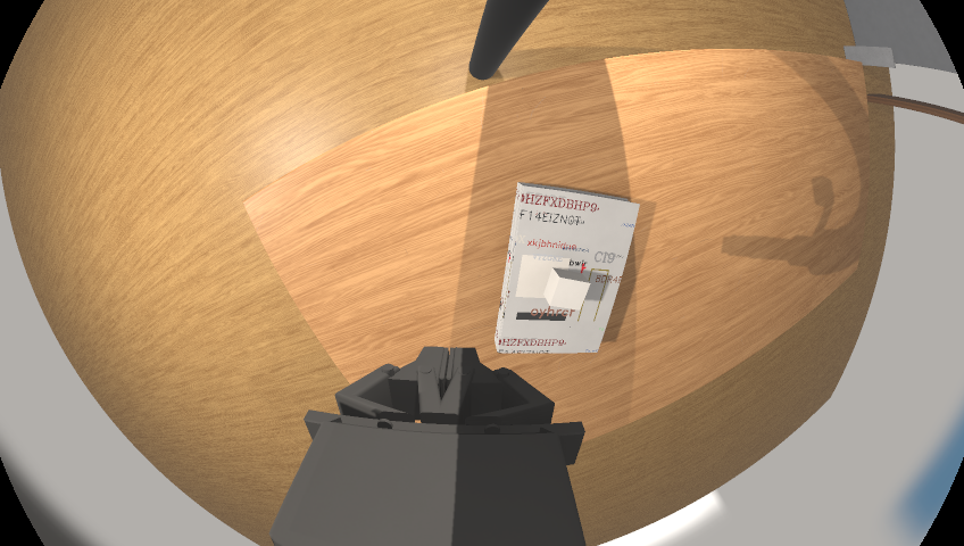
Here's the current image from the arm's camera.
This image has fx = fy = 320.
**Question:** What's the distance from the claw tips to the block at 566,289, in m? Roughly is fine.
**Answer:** 0.26m.

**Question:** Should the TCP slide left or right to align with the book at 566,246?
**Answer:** Right.

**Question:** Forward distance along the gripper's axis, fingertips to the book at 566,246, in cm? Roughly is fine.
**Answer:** 25cm.

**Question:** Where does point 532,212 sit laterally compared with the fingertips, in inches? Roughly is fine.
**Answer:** Right: 3in.

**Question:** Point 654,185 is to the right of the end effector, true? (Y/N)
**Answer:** Y.

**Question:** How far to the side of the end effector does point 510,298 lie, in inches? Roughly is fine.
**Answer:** Right: 2in.

